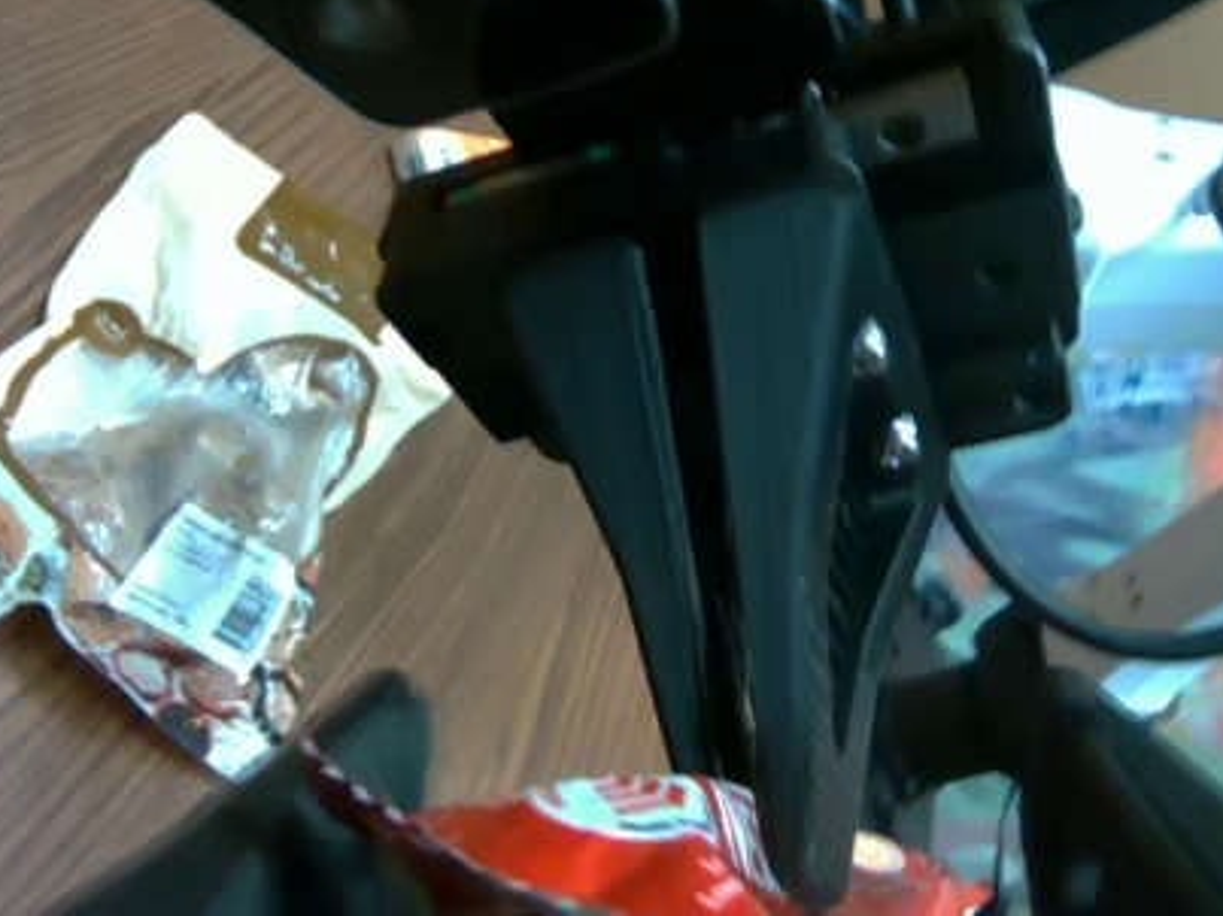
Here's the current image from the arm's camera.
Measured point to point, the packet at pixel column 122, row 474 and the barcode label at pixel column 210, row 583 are 2 inches apart.
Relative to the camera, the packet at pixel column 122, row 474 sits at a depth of 13 inches.
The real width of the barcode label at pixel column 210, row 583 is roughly 2 inches.
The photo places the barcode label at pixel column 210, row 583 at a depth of 13 inches.
